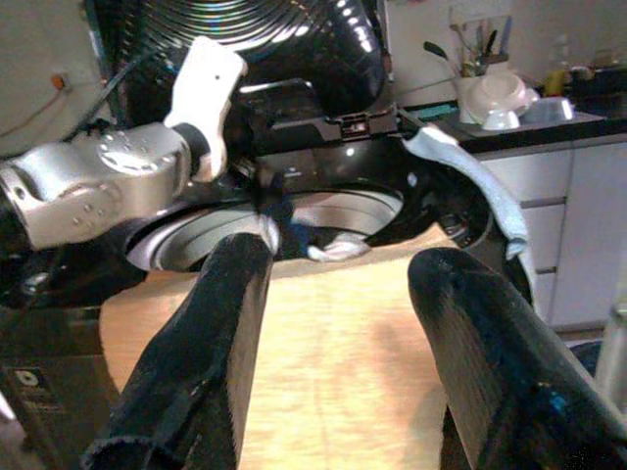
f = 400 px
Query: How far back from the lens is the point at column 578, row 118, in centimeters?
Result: About 98.8 cm
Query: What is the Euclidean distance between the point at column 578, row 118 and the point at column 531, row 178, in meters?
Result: About 0.190 m
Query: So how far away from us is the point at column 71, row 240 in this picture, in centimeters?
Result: About 26.3 cm
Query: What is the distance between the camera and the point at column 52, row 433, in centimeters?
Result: About 42.9 cm
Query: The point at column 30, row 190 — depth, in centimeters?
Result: About 24.0 cm
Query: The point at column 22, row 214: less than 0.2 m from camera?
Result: No
